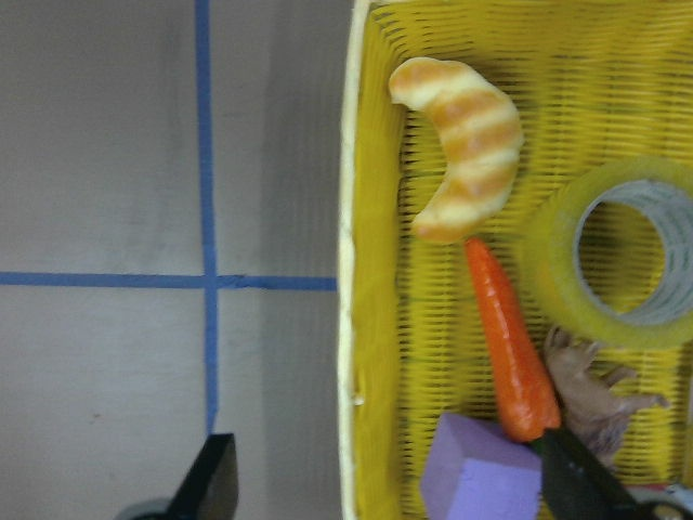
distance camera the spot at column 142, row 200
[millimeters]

361 millimeters.

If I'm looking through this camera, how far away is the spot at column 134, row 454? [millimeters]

395 millimeters.

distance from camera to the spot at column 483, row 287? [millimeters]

334 millimeters.

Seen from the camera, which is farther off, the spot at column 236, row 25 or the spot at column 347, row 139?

The spot at column 236, row 25.

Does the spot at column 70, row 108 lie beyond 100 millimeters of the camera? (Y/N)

Y.

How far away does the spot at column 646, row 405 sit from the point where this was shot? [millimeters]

339 millimeters.

